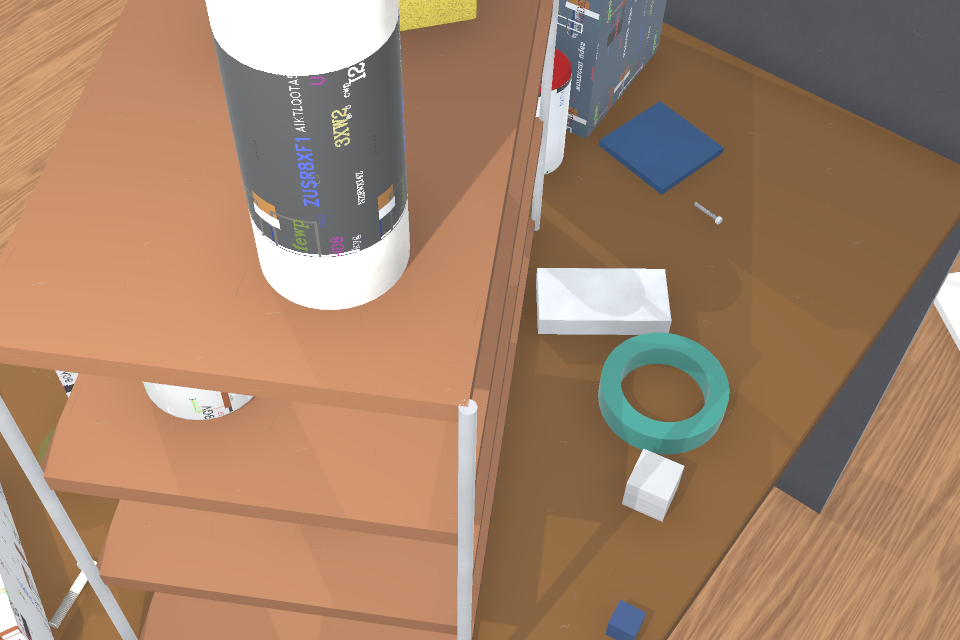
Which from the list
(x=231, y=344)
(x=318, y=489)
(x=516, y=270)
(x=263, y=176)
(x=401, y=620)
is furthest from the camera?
(x=516, y=270)

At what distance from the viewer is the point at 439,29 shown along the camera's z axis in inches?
27.74

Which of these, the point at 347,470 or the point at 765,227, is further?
the point at 765,227

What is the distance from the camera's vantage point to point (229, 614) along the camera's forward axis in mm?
896

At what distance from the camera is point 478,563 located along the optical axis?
0.924 metres

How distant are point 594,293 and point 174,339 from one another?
567 mm

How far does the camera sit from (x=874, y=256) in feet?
3.730

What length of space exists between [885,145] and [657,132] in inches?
9.33

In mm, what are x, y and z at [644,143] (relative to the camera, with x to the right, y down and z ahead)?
(168, -180, 1211)

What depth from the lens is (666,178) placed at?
3.880 ft

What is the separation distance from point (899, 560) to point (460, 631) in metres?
1.174

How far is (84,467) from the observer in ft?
2.207

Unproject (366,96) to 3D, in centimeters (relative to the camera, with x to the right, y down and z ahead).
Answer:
(-4.6, -9.0, 48.0)

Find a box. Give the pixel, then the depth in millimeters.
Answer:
[602,301], 1070 millimeters

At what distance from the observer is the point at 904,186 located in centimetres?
119.2

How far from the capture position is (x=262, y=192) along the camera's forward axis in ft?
1.719

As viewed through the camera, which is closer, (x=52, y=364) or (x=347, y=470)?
(x=52, y=364)

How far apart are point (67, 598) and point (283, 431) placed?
32.8cm
